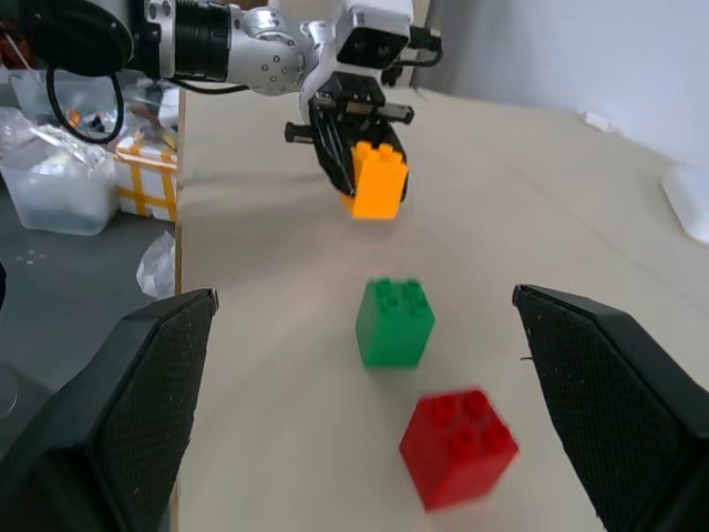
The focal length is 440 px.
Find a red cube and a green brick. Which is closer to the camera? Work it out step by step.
Red cube: at (459, 448), depth ≈ 16.2 cm
Green brick: at (394, 320), depth ≈ 22.3 cm
Comparison: 16.2 < 22.3
Closer to the camera: red cube
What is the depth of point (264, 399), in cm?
21.0
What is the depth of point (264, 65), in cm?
33.6
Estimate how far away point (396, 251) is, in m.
0.331
